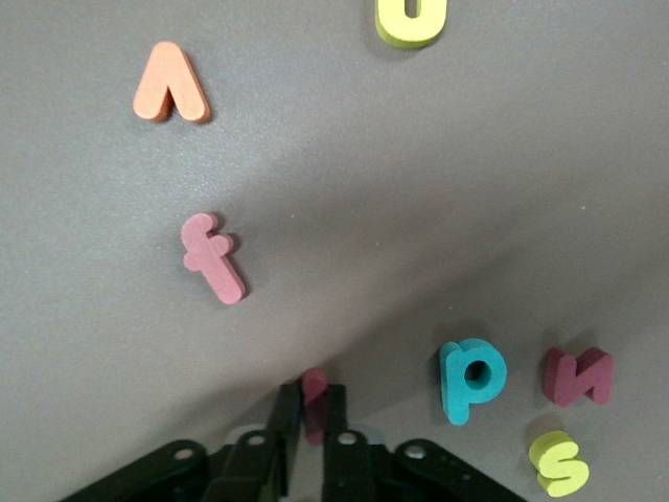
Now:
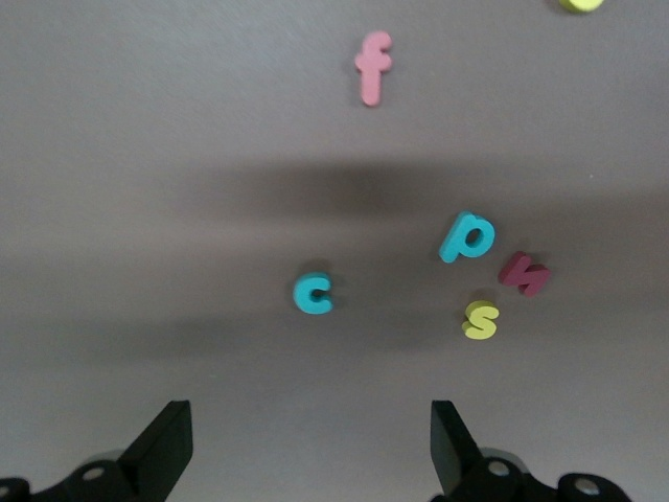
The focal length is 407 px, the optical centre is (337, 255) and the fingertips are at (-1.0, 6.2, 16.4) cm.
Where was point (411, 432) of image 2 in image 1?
out of view
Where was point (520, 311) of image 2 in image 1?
[605, 422]
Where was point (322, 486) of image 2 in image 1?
out of view
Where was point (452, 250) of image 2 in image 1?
[458, 405]
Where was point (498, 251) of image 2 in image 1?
[521, 366]
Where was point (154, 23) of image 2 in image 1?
out of view
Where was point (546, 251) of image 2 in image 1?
[586, 329]
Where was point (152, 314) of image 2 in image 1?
out of view
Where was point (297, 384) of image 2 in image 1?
out of view
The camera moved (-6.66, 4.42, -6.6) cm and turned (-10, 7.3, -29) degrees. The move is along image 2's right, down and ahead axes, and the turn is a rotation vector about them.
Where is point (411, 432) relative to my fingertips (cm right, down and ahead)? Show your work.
In image 1: out of view, so can't triangulate
Depth ≈ 29.3 cm
Right of the camera = (x - centre x) × depth / focal length = (411 - 337) × 29.3 / 407 = 5.3 cm
Down from the camera = (y - centre y) × depth / focal length = (432 - 255) × 29.3 / 407 = 12.7 cm
From the fingertips = (right, down, depth) - fingertips = (5.3, 12.7, 29.3) - (-1.0, 6.2, 16.4) = (6.3, 6.5, 12.9) cm
Between the fingers? no
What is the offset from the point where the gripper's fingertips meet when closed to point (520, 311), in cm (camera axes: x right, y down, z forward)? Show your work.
In image 1: (605, 422)
Lens distortion: small
Without the rotation = (605, 422) rotated by (10, -7.3, 29) degrees = (441, 421)
Parallax in y = 421 - 311 = 110 px
Pixels from centre = 421 - 255 = 166 px
Depth = (focal length × move down - pixels from centre × move ahead) / parallax = (407 × 4.42 - 166 × (-6.6)) / 110 = (1798.94 - (-1095.6)) / 110 = 2894.54 / 110 = 26.3 cm
Right of the camera = (x - centre x) × depth / focal length = (520 - 337) × 26.3 / 407 = 11.8 cm
Down from the camera = (y - centre y) × depth / focal length = (311 - 255) × 26.3 / 407 = 3.6 cm
From the fingertips = (right, down, depth) - fingertips = (11.8, 3.6, 26.3) - (-1.0, 6.2, 16.4) = (12.8, -2.6, 9.9) cm
Between the fingers? no
